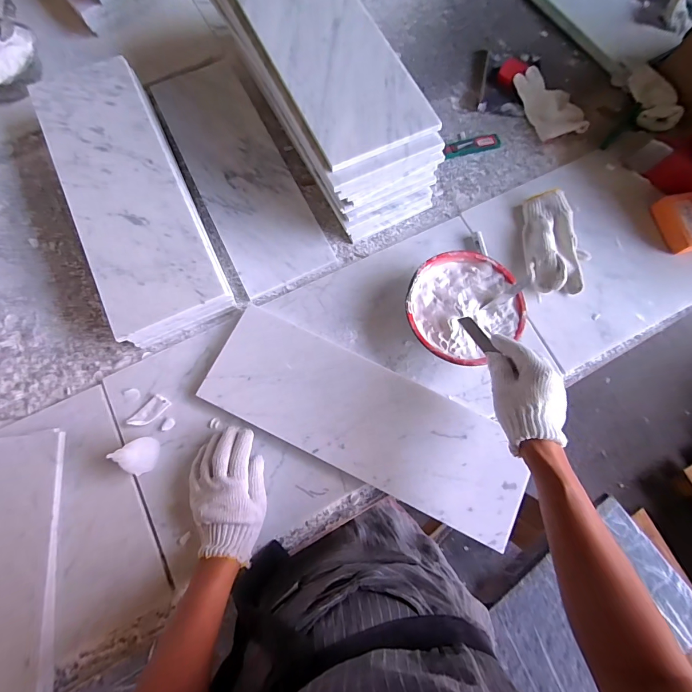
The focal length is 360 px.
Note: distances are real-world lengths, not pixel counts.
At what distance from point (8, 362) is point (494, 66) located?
100.0cm

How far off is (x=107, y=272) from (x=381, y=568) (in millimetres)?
508

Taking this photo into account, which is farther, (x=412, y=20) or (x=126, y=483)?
(x=412, y=20)

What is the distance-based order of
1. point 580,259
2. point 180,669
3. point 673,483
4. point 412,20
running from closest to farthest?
point 180,669, point 580,259, point 412,20, point 673,483

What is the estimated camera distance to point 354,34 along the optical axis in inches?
18.87

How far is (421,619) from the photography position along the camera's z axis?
1.135 ft

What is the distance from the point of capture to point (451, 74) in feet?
2.258

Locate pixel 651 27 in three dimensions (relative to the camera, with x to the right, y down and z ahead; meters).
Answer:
(0.603, -0.630, 0.702)

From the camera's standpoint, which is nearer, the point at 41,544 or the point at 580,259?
the point at 41,544

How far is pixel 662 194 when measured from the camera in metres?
0.605

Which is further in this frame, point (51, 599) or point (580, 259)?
point (580, 259)

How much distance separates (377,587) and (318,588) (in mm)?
69

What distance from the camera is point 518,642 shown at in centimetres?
58.8

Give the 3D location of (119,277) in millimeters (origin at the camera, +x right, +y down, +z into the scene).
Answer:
(-309, -94, 484)

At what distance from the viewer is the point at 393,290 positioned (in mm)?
558

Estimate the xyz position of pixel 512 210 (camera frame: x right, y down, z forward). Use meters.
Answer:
(0.283, -0.232, 0.607)

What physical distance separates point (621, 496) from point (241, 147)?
1.541 m

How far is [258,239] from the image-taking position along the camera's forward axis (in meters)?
0.570

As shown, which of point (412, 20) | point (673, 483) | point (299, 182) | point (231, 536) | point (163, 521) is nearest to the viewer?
point (231, 536)

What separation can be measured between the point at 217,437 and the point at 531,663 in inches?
24.76

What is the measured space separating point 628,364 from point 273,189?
1379mm

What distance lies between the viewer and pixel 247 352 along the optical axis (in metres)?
0.512

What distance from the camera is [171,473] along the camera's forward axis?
48.6 cm
